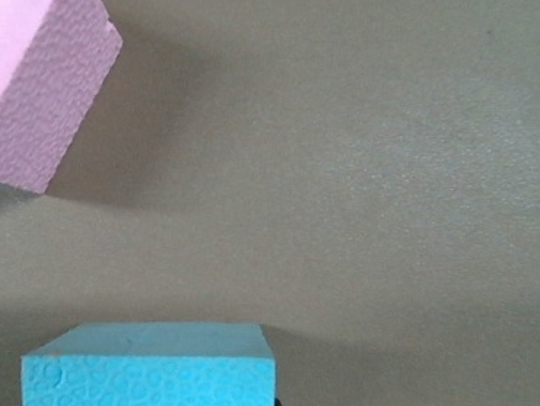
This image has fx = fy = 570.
[request] I need to know: is the spot at pixel (215, 234) over 0.5 m from the camera?
[1] Yes [2] No
[reply] [2] No
[request] Tell me the distance from the viewpoint to the spot at pixel (235, 301).
[1] 0.073 m [2] 0.116 m [3] 0.183 m [4] 0.046 m
[reply] [3] 0.183 m
[request] For the spot at pixel (67, 13) and the spot at pixel (492, 130), which is farther from the camera?
[1] the spot at pixel (67, 13) [2] the spot at pixel (492, 130)
[reply] [2] the spot at pixel (492, 130)
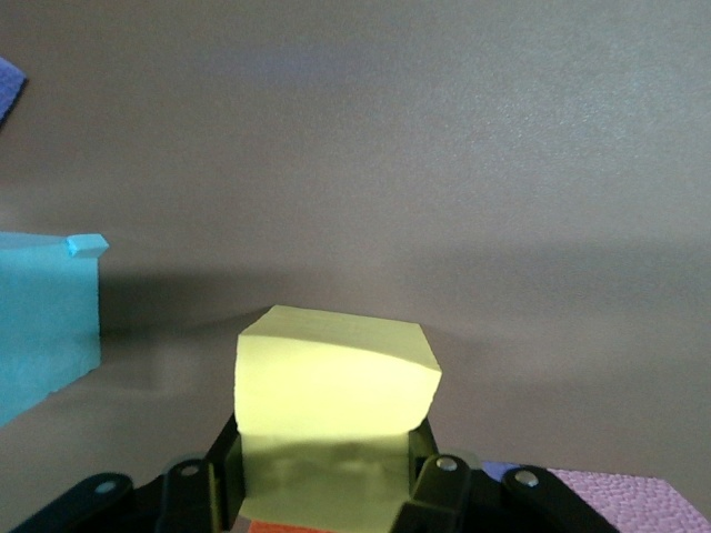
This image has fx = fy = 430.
[request] I need to know: is the spot at pixel (480, 234) over 0.1 m from the camera?
[1] Yes [2] No
[reply] [1] Yes
[request] Tell me the distance from the viewpoint to the yellow block at (332, 404).
[1] 0.090 m [2] 0.063 m [3] 0.129 m
[reply] [3] 0.129 m
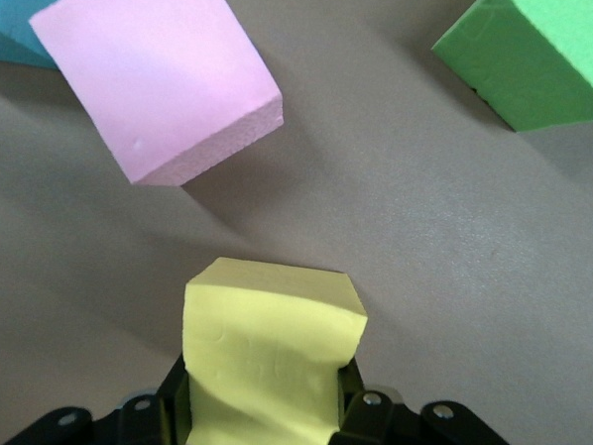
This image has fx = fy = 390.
[request] I need to know: is the yellow block at (269, 367) over 0.2 m from the camera?
[1] Yes [2] No
[reply] [2] No
[request] Tell me the distance from the viewpoint to the spot at pixel (163, 154).
[1] 0.253 m [2] 0.128 m [3] 0.503 m
[reply] [2] 0.128 m
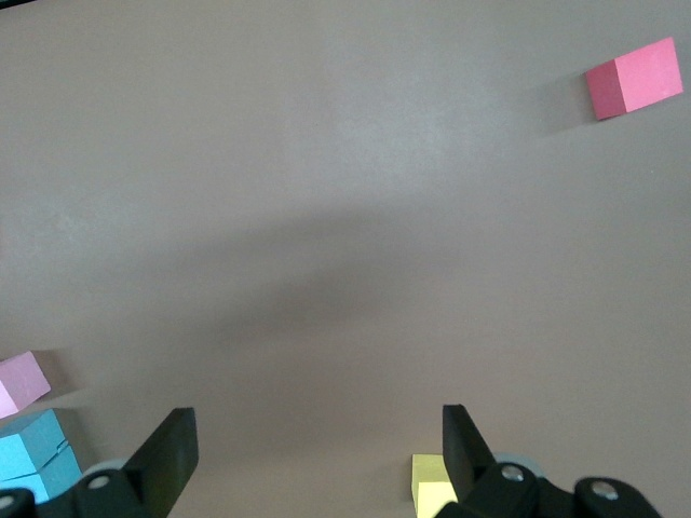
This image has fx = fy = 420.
[request] I need to know: is the spot at pixel (245, 271) over 1 m from the camera?
[1] Yes [2] No
[reply] [2] No
[request] Tell me the distance from the viewpoint to the loose yellow block at (432, 486).
[1] 0.377 m [2] 0.541 m
[reply] [2] 0.541 m
